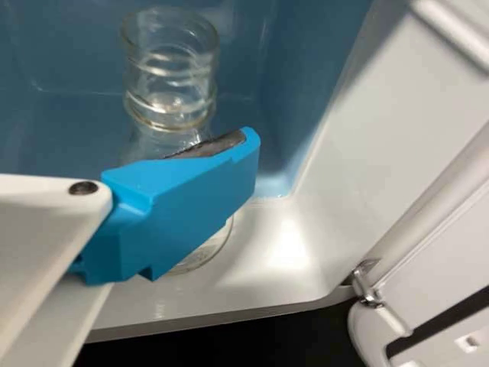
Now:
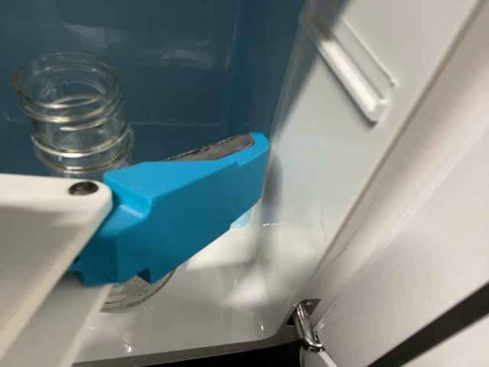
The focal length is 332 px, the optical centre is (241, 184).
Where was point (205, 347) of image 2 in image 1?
[261, 307]
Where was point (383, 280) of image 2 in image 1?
[470, 231]
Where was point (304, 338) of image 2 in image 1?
[363, 295]
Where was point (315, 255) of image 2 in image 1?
[394, 212]
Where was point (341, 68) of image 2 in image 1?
[447, 23]
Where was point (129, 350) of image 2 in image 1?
[190, 310]
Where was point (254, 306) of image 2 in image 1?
[303, 269]
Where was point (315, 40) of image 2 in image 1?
out of view
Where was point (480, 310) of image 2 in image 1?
out of view
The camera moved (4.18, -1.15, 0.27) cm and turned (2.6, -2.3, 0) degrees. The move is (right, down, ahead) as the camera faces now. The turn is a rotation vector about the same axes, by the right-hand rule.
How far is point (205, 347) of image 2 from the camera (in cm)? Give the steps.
Same point in image 1: (261, 307)
Lens distortion: small
Without the rotation = (261, 307) rotated by (-2.6, 2.3, 0) degrees = (275, 325)
Parallax in x = 275 - 205 = 70 px
Pixels from centre = 275 - 241 = 34 px
Depth = (focal length × move right - pixels from centre × move ahead) / parallax = (332 × 4.18 - 34 × 0.27) / 70 = (1387.76 - 9.18) / 70 = 1378.58 / 70 = 19.7 cm
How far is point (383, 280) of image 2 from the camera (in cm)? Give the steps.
Same point in image 1: (470, 231)
Lens distortion: small
Without the rotation = (470, 231) rotated by (-2.6, 2.3, 0) degrees = (492, 248)
Parallax in x = 492 - 383 = 109 px
Pixels from centre = 492 - 241 = 251 px
Depth = (focal length × move right - pixels from centre × move ahead) / parallax = (332 × 4.18 - 251 × 0.27) / 109 = (1387.76 - 67.77) / 109 = 1319.99 / 109 = 12.1 cm
